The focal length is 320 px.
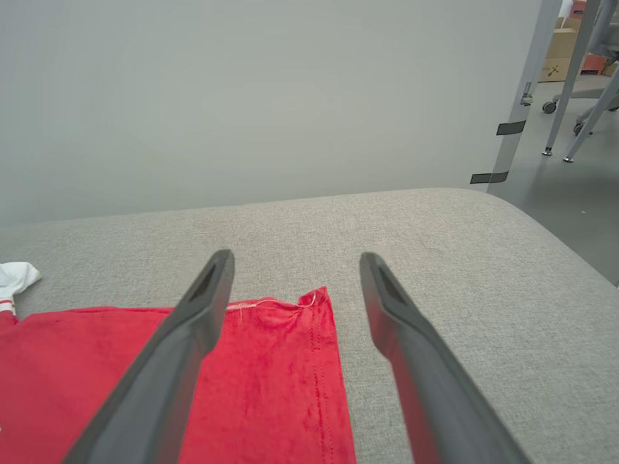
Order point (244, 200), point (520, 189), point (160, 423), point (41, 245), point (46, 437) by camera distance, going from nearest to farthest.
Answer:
point (160, 423) → point (46, 437) → point (41, 245) → point (244, 200) → point (520, 189)

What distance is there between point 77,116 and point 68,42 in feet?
0.41

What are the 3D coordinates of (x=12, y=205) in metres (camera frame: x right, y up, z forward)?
(-0.672, 0.059, 0.651)

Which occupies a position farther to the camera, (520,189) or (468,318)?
(520,189)

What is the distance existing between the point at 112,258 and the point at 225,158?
32.1cm

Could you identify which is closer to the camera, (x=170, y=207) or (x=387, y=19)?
(x=387, y=19)

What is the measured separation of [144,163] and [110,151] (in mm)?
66

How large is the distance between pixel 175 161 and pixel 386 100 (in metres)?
0.40

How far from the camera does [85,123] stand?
550 mm

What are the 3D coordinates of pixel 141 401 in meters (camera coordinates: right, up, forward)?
(-0.032, -0.033, 0.058)

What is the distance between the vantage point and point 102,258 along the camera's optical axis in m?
0.33

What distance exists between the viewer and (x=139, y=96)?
52.4 centimetres

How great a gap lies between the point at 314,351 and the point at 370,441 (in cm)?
6.3

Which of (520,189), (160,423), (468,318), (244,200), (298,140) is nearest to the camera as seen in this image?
(160,423)

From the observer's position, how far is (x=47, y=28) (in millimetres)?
458

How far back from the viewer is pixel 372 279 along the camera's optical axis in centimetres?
9.5

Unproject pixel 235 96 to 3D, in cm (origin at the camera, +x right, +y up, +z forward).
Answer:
(-12.5, 23.0, 52.7)

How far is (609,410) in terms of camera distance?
202 mm

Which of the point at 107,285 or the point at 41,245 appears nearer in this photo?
the point at 107,285

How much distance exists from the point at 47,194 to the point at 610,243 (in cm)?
160.2

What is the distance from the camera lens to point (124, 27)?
46.3 cm

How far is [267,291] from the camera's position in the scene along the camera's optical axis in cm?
28.1

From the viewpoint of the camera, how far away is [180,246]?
0.34 m
